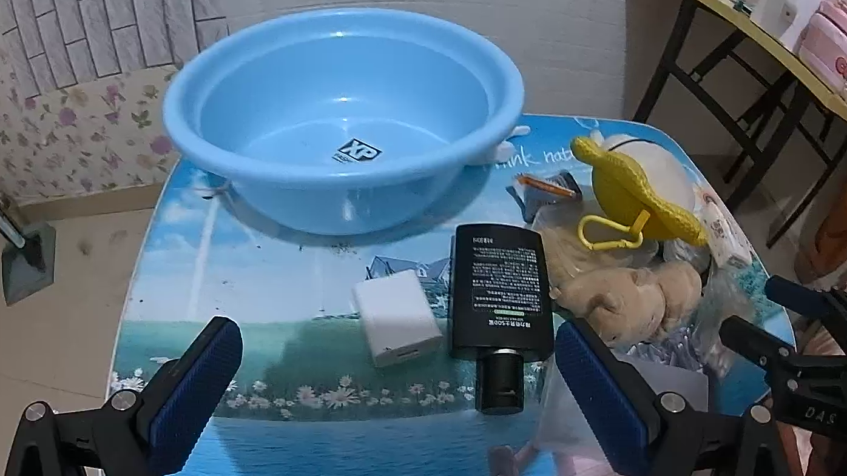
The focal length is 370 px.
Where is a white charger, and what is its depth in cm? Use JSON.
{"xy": [404, 318], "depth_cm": 19.3}
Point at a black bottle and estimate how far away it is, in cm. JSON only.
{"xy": [502, 292], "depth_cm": 20.4}
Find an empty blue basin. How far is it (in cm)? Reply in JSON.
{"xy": [344, 122], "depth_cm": 34.2}
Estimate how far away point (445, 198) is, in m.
0.287
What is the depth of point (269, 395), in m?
0.180
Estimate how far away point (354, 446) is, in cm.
16.4
